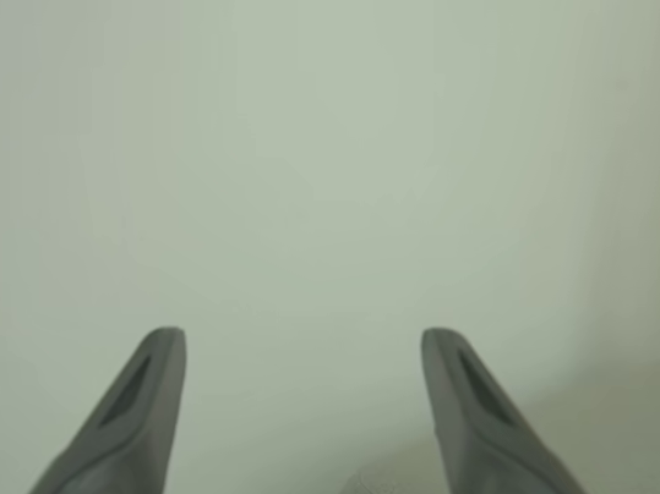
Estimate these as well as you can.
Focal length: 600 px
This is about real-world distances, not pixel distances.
1. How far would I have to move to get from pixel (485,284) to pixel (271,492) in a straight line?
50.7 centimeters
2. How far would I have to move to get from pixel (303,247) to pixel (519,84) in a straight line?
47.5 centimeters
3. How far would I have to move to get from pixel (574,168) to pixel (21,417) in a straight line?
100.0 centimeters
